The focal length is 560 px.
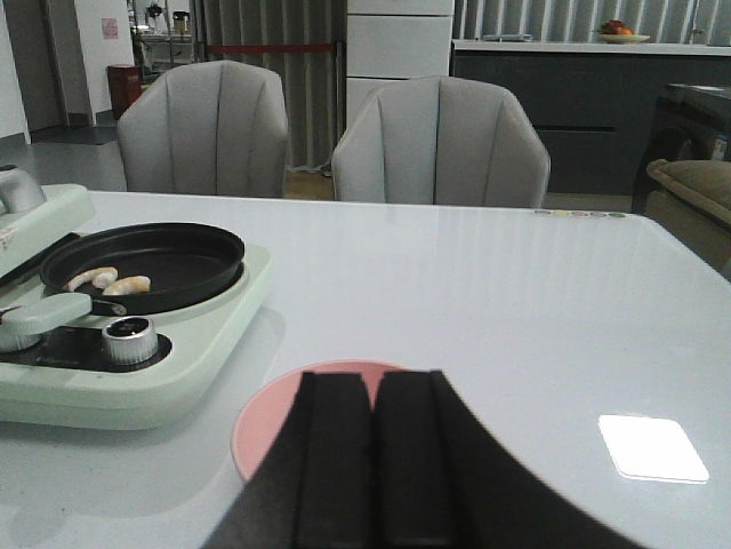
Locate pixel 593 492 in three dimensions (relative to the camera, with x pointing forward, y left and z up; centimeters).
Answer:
(35.6, -14.5, -14.5)

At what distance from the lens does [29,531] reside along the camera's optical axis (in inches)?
12.69

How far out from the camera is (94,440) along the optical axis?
391 millimetres

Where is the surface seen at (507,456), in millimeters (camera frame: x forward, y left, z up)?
(83, -21, -28)

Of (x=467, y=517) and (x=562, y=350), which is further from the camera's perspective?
(x=562, y=350)

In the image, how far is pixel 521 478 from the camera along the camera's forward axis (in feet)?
0.253

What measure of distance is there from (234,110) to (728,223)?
1.273 meters

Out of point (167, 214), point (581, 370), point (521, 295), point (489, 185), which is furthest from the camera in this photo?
point (489, 185)

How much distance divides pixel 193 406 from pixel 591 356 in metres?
0.339

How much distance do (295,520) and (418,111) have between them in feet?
4.347

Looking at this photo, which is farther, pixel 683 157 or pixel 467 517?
pixel 683 157

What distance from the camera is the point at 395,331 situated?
53.9 cm

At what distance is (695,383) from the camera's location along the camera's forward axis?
1.534ft

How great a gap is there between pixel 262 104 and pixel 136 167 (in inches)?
15.44

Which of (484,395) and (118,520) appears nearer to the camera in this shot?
(118,520)

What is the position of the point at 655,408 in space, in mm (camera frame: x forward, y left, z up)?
(436, -225, -113)

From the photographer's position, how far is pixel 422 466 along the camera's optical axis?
0.084 metres

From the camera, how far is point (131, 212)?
2.793ft

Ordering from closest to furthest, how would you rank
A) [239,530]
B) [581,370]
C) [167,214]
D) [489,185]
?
[239,530] < [581,370] < [167,214] < [489,185]

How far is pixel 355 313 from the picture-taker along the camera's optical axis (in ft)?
1.865

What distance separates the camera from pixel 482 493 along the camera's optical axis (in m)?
0.073

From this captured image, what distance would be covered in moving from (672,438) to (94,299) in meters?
0.435

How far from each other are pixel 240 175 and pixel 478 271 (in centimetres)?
110.2
